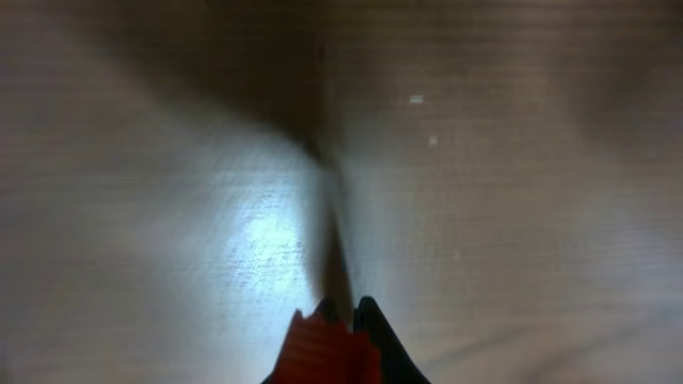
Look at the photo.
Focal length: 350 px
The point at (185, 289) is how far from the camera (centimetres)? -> Its depth is about 14.1 centimetres.
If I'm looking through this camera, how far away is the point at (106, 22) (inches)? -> The depth is 3.9 inches.
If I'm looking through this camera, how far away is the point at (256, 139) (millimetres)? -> Close to 120 millimetres.
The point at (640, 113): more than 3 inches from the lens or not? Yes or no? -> yes
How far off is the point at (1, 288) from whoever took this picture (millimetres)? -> I'd say 127 millimetres.
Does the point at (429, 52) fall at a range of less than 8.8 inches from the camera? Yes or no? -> yes
